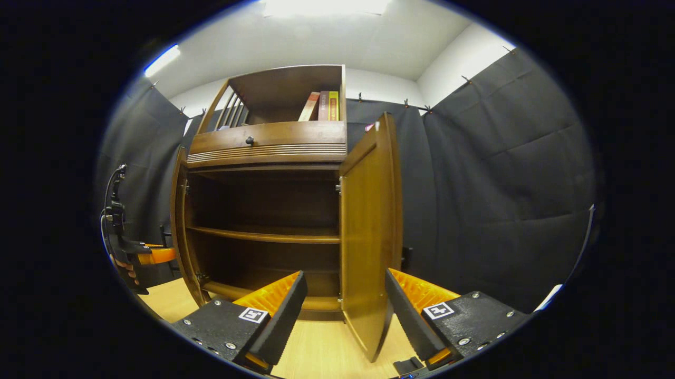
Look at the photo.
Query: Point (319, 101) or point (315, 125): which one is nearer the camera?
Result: Point (315, 125)
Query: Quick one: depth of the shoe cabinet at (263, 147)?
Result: 45.3 cm
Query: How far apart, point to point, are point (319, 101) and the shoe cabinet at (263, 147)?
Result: 41.6 cm
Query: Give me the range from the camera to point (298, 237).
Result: 46.8 cm
